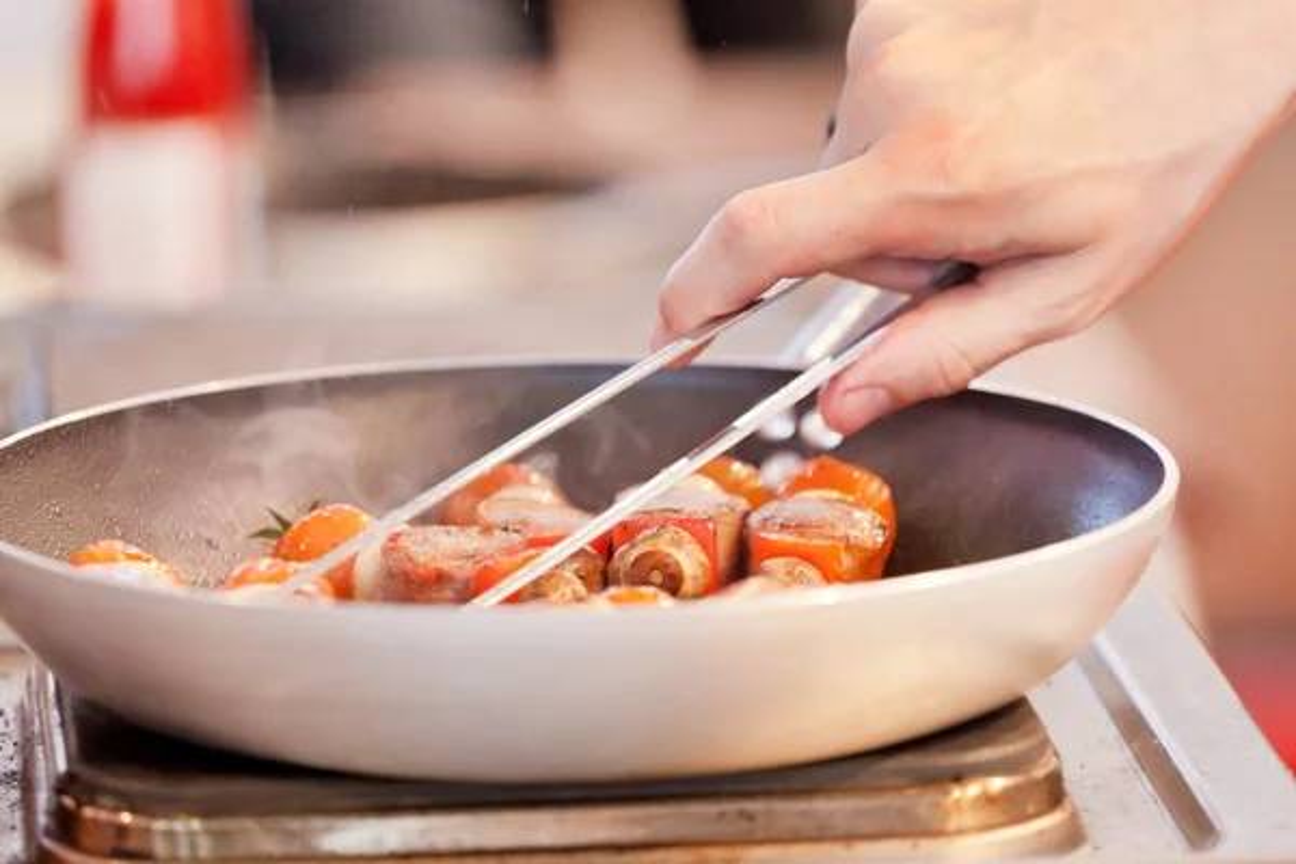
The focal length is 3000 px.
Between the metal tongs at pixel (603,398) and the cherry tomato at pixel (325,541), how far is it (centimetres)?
8.8 centimetres
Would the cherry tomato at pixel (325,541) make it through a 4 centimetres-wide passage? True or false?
true
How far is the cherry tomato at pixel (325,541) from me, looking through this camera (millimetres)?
760 millimetres
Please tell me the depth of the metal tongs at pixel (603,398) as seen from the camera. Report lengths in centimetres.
72.3 centimetres
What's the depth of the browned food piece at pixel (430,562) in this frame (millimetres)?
724 millimetres
